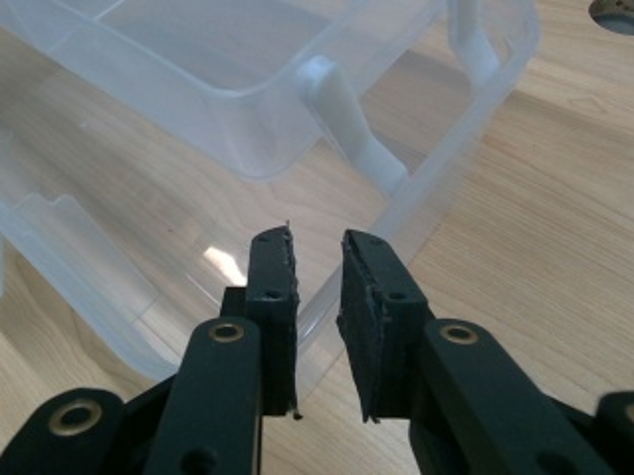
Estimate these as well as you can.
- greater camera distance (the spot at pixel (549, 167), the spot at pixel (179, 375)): the spot at pixel (549, 167)
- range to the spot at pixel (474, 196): 25 centimeters
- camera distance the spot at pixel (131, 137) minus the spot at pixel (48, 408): 23 centimeters
